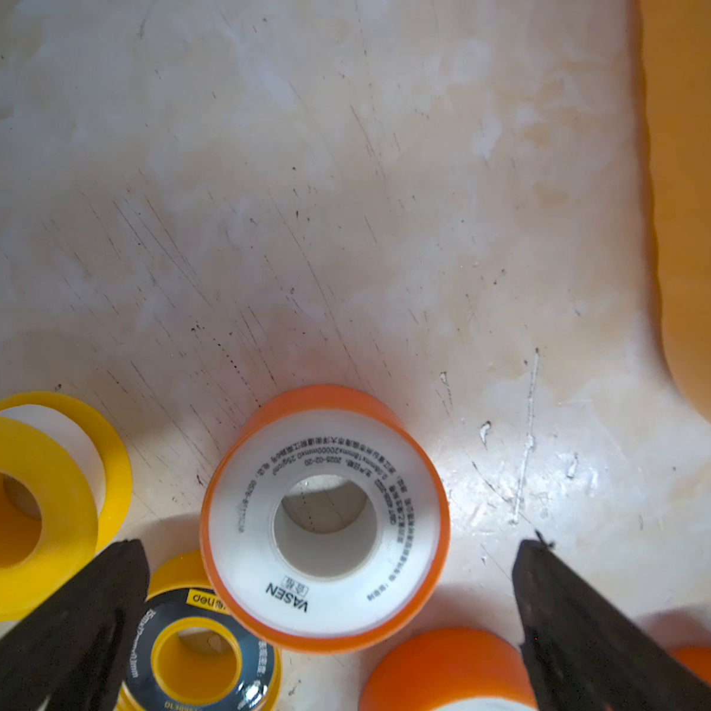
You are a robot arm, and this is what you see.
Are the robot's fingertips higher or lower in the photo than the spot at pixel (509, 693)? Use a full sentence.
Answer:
The robot's fingertips are higher in the photo.
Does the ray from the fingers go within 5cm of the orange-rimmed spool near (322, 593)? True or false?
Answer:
True
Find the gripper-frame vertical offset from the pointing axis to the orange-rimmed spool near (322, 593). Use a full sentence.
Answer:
In the end effector's frame, the vertical correction needed to align with the orange-rimmed spool near (322, 593) is 1.0in down.
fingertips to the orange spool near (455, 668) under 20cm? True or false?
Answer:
True
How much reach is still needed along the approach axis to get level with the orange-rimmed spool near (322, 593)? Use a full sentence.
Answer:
Only counting the approach direction, the orange-rimmed spool near (322, 593) is forward of the fingertip plane by 0.4in.
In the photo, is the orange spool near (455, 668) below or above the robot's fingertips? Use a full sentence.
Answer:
The orange spool near (455, 668) appears below the robot's fingertips in the photo.
